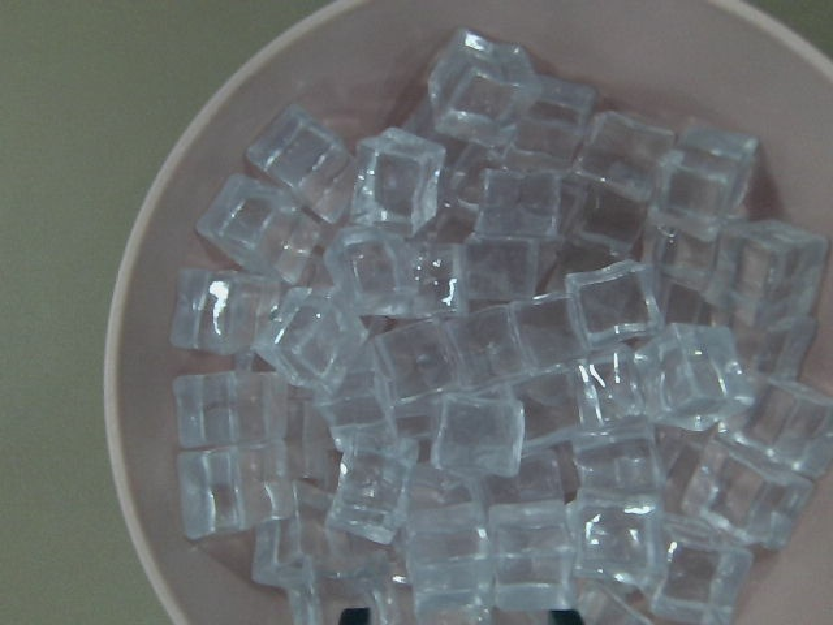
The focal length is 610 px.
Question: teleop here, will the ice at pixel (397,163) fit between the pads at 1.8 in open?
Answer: yes

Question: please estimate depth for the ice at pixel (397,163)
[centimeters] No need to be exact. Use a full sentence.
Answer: Measured from the camera, the ice at pixel (397,163) is 17 cm away.

